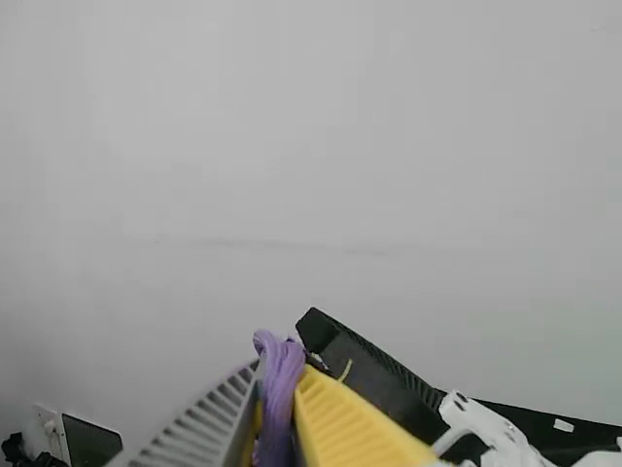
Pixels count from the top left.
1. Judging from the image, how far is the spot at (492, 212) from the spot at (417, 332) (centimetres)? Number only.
14.5
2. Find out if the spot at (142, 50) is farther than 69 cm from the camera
nope
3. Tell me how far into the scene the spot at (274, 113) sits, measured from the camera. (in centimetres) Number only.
44.2
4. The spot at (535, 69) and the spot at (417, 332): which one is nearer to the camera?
spot at (535, 69)
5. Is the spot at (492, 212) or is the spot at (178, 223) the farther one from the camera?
spot at (178, 223)
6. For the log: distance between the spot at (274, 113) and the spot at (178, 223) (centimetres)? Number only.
18.9
